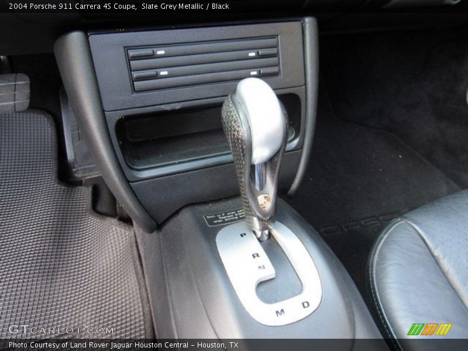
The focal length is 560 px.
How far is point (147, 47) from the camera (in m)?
0.50
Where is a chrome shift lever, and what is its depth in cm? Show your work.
Location: (256, 148)
Opposite edges: (251, 78), (262, 240)
Apparent size = √((262 − 251)² + (240 − 78)²) = 162 px
True size ≈ 12.3 cm
Distance from the camera = focal length × true size ÷ apparent size = 560 × 12.3 ÷ 162 = 42.5 cm
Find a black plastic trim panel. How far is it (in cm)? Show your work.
Location: (94, 119)
Opposite edges: (64, 35), (148, 231)
Apparent size = √((148 − 64)² + (231 − 35)²) = 213 px
True size ≈ 18.9 cm
Distance from the camera = focal length × true size ÷ apparent size = 560 × 18.9 ÷ 213 = 49.7 cm
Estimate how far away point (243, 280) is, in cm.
45.1
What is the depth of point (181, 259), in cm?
49.5
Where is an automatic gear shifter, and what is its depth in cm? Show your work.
Location: (260, 207)
Opposite edges: (245, 79), (275, 325)
Apparent size = √((275 − 245)² + (325 − 79)²) = 248 px
True size ≈ 19.6 cm
Distance from the camera = focal length × true size ÷ apparent size = 560 × 19.6 ÷ 248 = 44.3 cm
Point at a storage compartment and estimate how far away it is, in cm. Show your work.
Location: (184, 134)
Opposite edges: (119, 144), (300, 114)
Apparent size = √((300 − 119)² + (144 − 114)²) = 183 px
True size ≈ 18.7 cm
Distance from the camera = focal length × true size ÷ apparent size = 560 × 18.7 ÷ 183 = 57.2 cm
